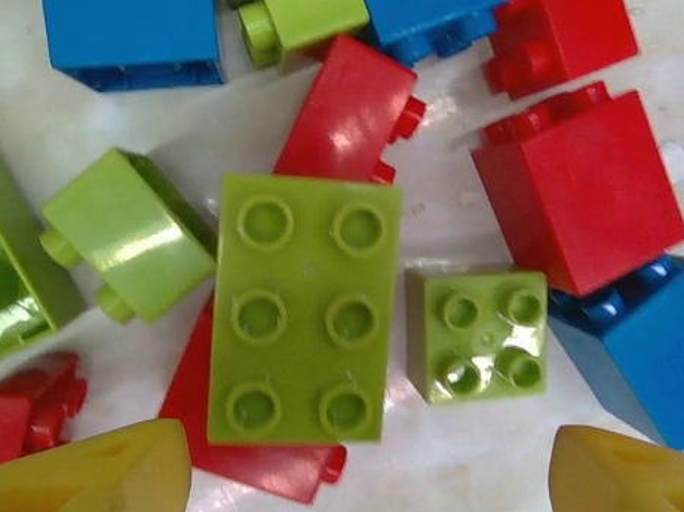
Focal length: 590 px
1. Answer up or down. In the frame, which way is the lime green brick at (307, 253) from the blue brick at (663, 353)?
Up
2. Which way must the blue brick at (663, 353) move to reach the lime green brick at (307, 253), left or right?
Left
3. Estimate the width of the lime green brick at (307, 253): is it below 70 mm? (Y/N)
Y
